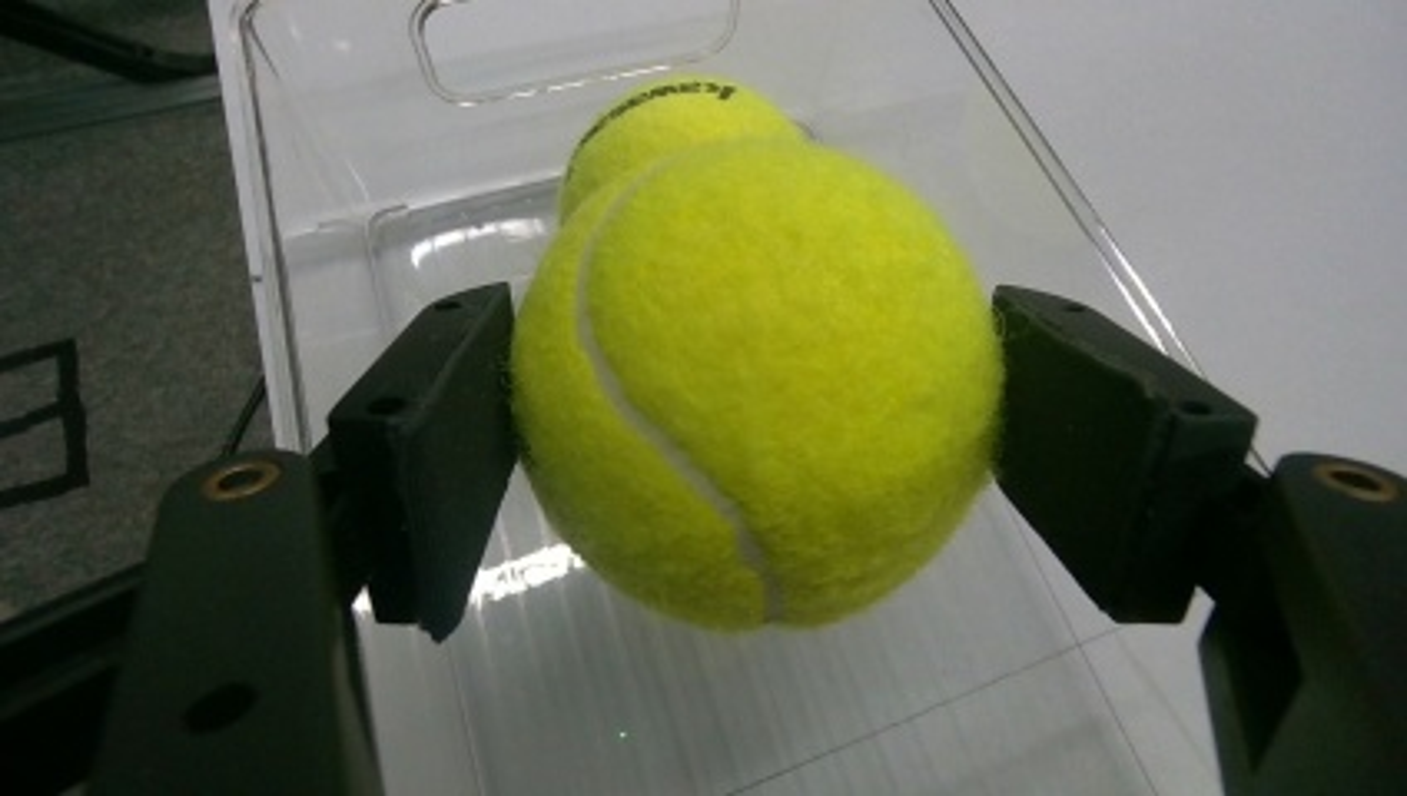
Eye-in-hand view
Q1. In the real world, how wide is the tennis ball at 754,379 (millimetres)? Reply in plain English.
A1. The estimated width of the tennis ball at 754,379 is 65 mm.

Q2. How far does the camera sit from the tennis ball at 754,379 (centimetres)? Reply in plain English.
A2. From where the picture was taken, the tennis ball at 754,379 is about 8 cm away.

